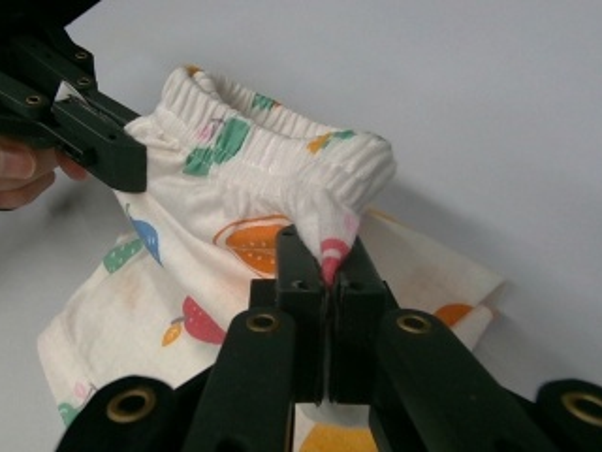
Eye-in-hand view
From the lens, the spot at (456,76) is about 8 in away.
The spot at (15,29) sits 7 in from the camera.
The photo places the spot at (542,183) at a depth of 6 in.
The real-world distance between the spot at (542,183) and the spot at (520,83) is approximately 2 in.
In camera coordinates, the spot at (266,226) has a depth of 4 in.
Depth-wise, of the spot at (508,228) and the spot at (520,83), the nearer is the spot at (508,228).
